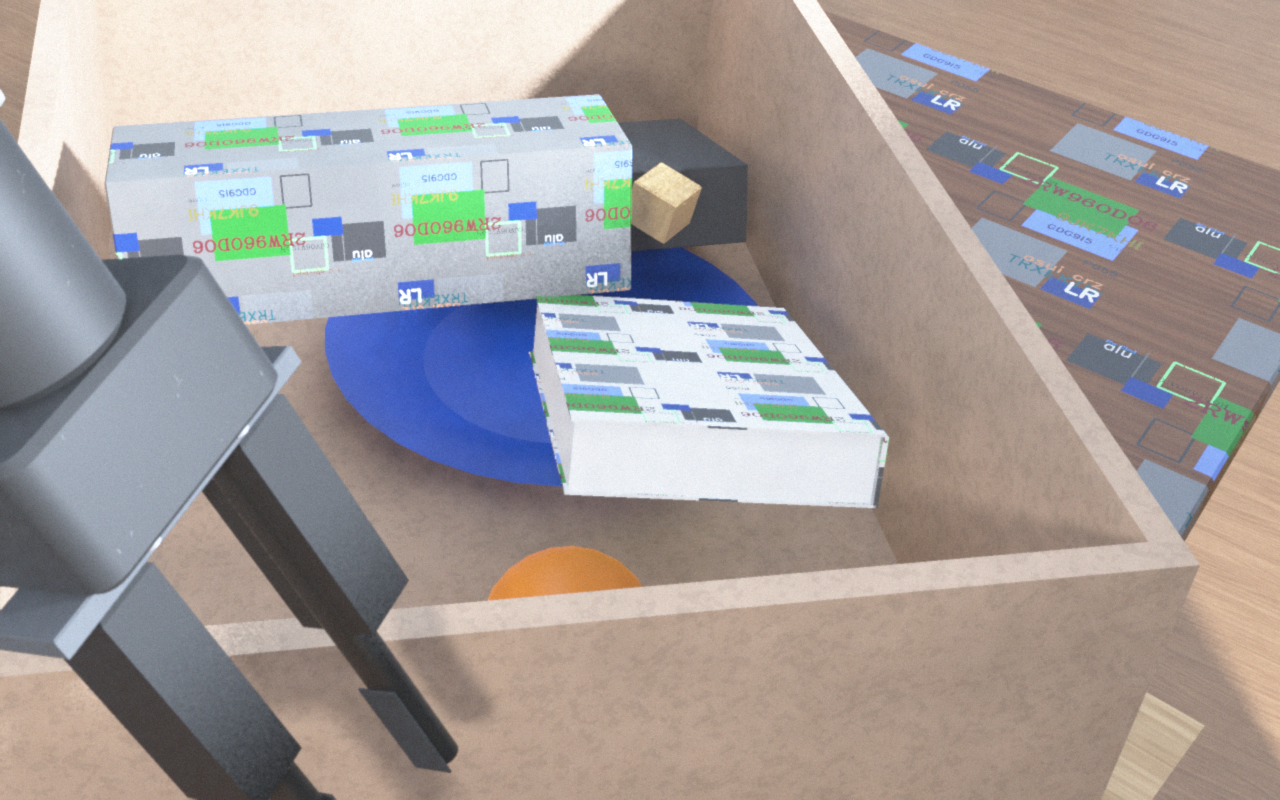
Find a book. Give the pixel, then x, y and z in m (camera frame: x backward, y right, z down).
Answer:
[699,405], at (-0.605, 0.022, 0.002)

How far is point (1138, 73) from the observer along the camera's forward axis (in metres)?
2.909

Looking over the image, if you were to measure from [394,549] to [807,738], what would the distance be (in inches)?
10.42

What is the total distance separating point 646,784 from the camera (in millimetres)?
556

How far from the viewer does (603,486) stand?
589 mm

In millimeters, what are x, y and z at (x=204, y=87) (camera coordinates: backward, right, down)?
(-992, -267, -192)

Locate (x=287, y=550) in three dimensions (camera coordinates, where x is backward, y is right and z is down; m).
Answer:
(-0.391, -0.085, 0.036)

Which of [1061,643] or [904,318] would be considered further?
[904,318]

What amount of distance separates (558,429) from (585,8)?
463 millimetres

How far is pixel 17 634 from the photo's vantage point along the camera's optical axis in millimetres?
332

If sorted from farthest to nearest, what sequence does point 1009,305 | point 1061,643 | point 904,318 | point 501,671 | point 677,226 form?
point 677,226, point 904,318, point 1009,305, point 1061,643, point 501,671

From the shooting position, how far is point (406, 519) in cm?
77.1

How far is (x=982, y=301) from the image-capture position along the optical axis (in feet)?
2.194

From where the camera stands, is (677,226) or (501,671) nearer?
(501,671)

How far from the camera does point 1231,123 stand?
9.137ft

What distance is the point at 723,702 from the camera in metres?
0.537

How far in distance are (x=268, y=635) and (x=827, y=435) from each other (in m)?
0.219

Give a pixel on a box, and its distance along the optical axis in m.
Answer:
(383, 204), 0.693 m

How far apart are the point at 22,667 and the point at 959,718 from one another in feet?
1.020
